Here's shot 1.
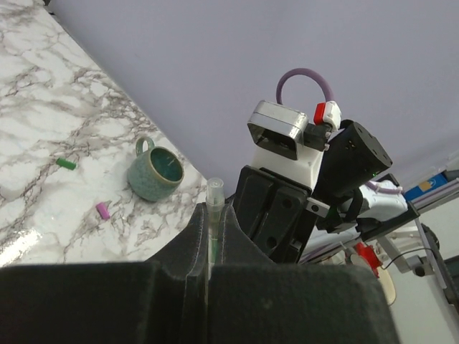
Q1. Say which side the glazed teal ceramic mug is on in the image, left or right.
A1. left

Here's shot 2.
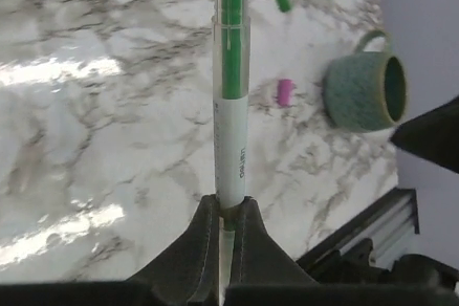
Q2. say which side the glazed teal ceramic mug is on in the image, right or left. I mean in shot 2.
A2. right

